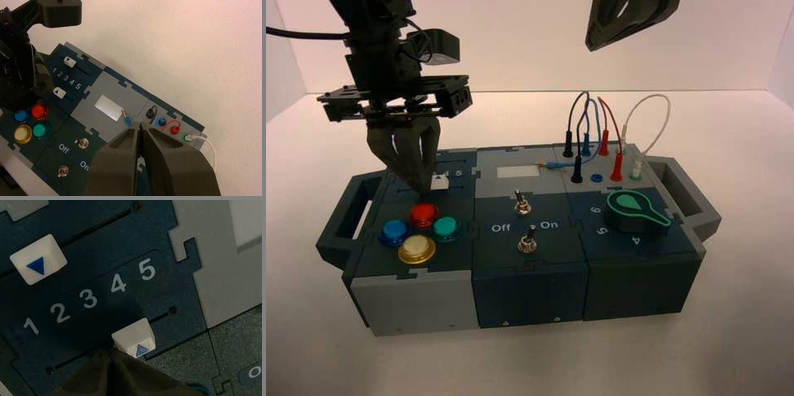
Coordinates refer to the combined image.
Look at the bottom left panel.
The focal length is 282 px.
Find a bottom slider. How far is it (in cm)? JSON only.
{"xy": [133, 339], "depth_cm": 13.4}
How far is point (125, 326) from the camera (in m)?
0.141
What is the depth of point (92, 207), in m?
0.111
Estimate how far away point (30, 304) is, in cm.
12.6
